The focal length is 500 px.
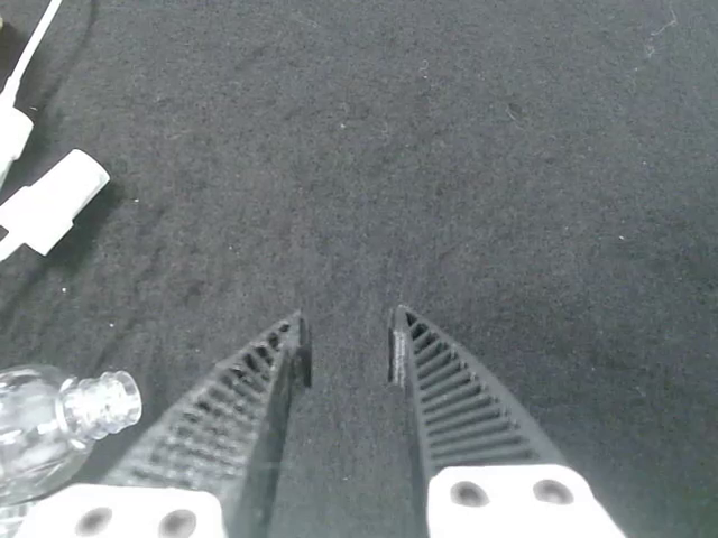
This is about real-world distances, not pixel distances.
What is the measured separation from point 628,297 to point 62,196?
226 millimetres

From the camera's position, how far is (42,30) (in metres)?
0.250

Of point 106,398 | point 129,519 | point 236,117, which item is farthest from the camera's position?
point 236,117

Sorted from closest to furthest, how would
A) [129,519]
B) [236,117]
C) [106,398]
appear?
[129,519] < [106,398] < [236,117]

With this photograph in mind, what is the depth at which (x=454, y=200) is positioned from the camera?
0.686ft

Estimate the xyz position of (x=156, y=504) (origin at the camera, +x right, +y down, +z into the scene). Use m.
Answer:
(-0.031, 0.034, 0.074)

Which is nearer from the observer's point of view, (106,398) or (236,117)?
(106,398)

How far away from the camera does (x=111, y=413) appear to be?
0.173 m

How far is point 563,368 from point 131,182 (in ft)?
0.624

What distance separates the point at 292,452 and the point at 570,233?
0.135m

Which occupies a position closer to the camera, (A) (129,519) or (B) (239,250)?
(A) (129,519)

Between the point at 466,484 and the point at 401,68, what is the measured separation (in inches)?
7.83

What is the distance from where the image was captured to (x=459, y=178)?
0.212 meters

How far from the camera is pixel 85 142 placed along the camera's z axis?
22.6 centimetres

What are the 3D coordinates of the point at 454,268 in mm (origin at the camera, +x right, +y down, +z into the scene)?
(34, 0, 198)

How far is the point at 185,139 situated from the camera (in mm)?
225

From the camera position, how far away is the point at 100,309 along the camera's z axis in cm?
19.8

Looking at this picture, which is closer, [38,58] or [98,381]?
[98,381]

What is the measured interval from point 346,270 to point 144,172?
100mm

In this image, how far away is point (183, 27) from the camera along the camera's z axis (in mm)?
248

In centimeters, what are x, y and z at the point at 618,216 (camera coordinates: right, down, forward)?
(10.1, -2.1, 20.4)

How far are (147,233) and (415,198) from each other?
112 millimetres

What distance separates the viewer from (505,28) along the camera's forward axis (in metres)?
0.240
